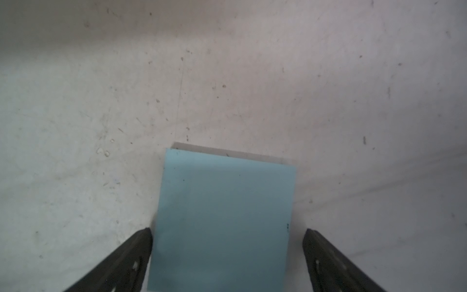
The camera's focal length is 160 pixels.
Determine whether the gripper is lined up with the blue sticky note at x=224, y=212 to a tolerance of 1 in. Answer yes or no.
yes

